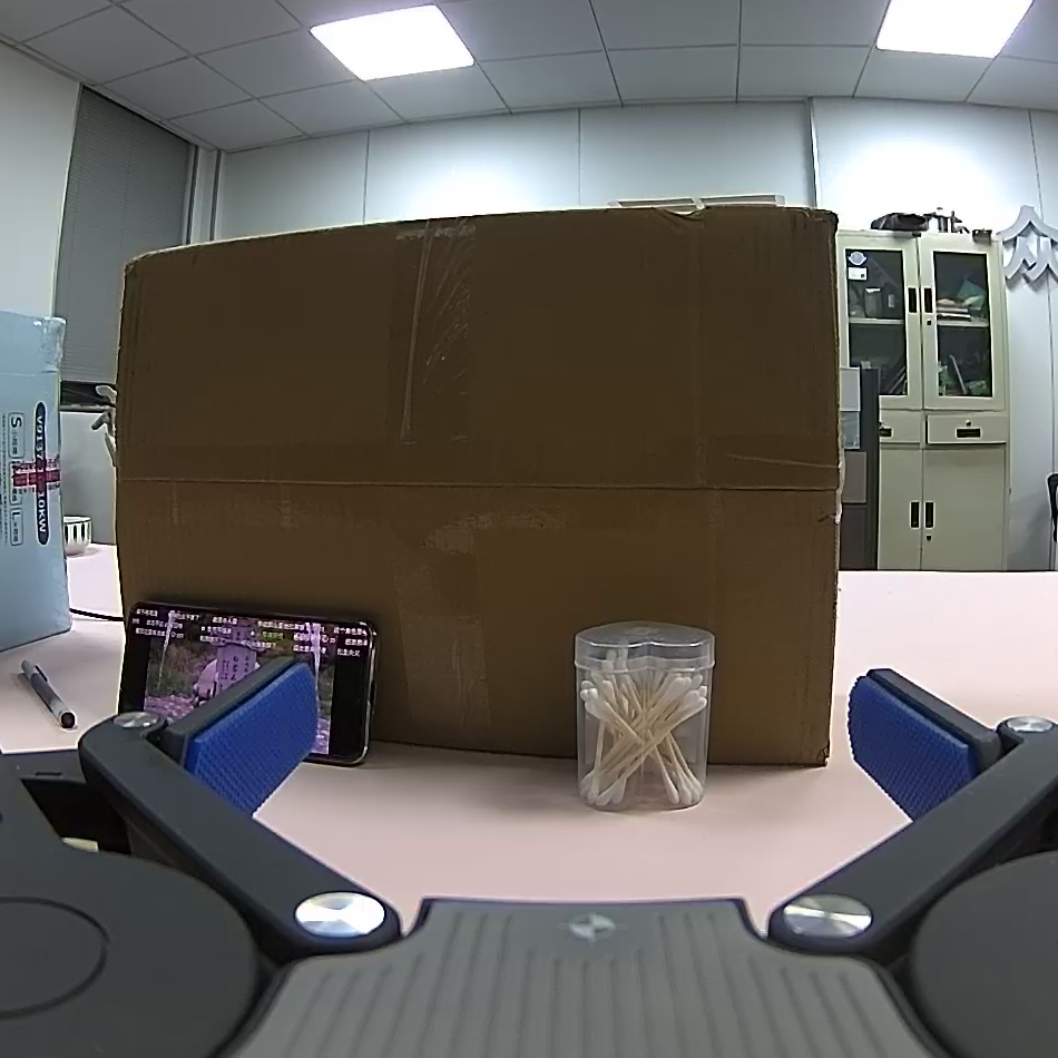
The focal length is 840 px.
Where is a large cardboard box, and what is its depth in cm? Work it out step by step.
Pixel: (473, 486)
Opposite edges: (472, 749), (481, 216)
Size in the image = √((481 − 472)² + (749 − 216)²) = 533 px
Actual size ≈ 28.2 cm
Distance = focal length × actual size / size in the image = 840 × 28.2 / 533 = 44.4 cm
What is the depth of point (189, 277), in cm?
44.5
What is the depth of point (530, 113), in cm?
422.6
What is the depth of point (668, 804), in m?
0.359
